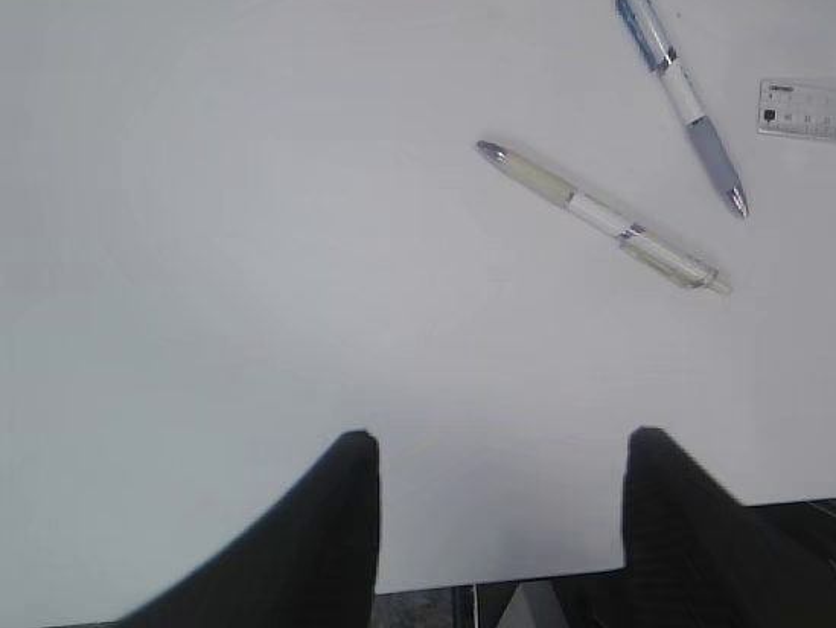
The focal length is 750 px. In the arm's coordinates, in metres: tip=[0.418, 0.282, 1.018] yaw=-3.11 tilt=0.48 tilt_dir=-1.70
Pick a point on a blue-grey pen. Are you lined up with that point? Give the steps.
Blue-grey pen: pixel (634, 6)
Spot straight below the gripper: (453, 401)
Gap right in the picture ≈ 0.090 m
Gap up in the picture ≈ 0.202 m
Picture right, in the arm's axes = (cos(yaw), sin(yaw)) = (cos(-3.11), sin(-3.11)) = (-1.000, -0.032)
Picture up, in the arm's axes = (-sin(yaw), cos(yaw)) = (0.032, -1.000)
Move = gap right × picture right + gap up × picture up = 0.090 × (-1.000, -0.032) + 0.202 × (0.032, -1.000) = (-0.084, -0.205) m
Target = tip + move = (0.418, 0.282) + (-0.084, -0.205) = (0.334, 0.077) m
Length of the move = √((-0.084)² + (-0.205)²) = 0.222 m
Lined up (within 0.02 m)? 0.222 ≥ 0.02, so no
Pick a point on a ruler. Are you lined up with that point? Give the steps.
Ruler: pixel (797, 108)
Spot straight below the gripper: (453, 401)
Gap right in the picture ≈ 0.179 m
Gap up in the picture ≈ 0.154 m
Picture right, in the arm's axes = (cos(yaw), sin(yaw)) = (cos(-3.11), sin(-3.11)) = (-1.000, -0.032)
Picture up, in the arm's axes = (-sin(yaw), cos(yaw)) = (0.032, -1.000)
Move = gap right × picture right + gap up × picture up = 0.179 × (-1.000, -0.032) + 0.154 × (0.032, -1.000) = (-0.174, -0.160) m
Target = tip + move = (0.418, 0.282) + (-0.174, -0.160) = (0.244, 0.122) m
Length of the move = √((-0.174)² + (-0.160)²) = 0.236 m
Lined up (within 0.02 m)? 0.236 ≥ 0.02, so no
